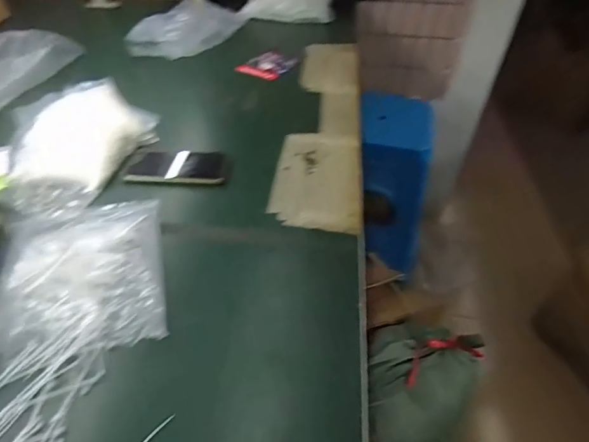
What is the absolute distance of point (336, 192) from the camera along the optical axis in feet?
2.06

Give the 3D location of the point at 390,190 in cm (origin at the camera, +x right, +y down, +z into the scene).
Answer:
(27.1, -8.6, 120.5)

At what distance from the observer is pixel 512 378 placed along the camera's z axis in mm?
1668

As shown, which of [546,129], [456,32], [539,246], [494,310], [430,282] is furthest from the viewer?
[546,129]

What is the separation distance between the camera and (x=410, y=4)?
4.046 feet

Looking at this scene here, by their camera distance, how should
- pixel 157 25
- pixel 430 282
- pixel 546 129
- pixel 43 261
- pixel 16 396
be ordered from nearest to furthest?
pixel 16 396
pixel 43 261
pixel 157 25
pixel 430 282
pixel 546 129

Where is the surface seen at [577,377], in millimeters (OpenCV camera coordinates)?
(805, 446, 1243)

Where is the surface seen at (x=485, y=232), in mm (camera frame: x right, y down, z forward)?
(846, 52, 1910)

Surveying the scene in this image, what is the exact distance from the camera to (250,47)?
44.77 inches

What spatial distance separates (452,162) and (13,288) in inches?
54.76

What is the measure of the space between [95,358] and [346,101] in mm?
608

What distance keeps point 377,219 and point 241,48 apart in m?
0.62

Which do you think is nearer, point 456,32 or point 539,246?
point 456,32

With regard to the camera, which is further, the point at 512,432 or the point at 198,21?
the point at 512,432

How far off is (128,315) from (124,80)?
1.08 m

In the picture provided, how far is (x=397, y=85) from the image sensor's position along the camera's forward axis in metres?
1.30

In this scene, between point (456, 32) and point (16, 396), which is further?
point (456, 32)

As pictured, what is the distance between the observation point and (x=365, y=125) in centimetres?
119.9

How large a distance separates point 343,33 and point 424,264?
0.82 metres

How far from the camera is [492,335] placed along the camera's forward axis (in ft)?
6.20

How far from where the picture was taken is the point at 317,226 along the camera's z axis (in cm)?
58.5

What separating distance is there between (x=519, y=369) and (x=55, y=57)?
1.87 m

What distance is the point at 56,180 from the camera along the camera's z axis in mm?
618
